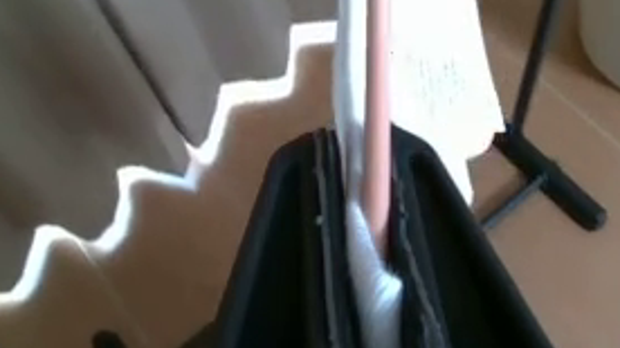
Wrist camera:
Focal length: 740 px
Is the surface at (79,68) at less than 200cm from the camera?
Answer: yes
How far is the surface at (185,1) to the surface at (79,68)?
Answer: 19.2cm
Is it more than 300cm from the camera to the surface at (569,124)?
Answer: no
the surface at (185,1) further than 200cm from cam
Answer: no
In this photo, does the surface at (131,75) lie less than 50cm from the point the shot was taken from?
Answer: no
How far does the camera sit from the surface at (555,86)?
Answer: 136.3cm
Is distance camera to the surface at (189,126) smaller than 73cm?
Answer: no
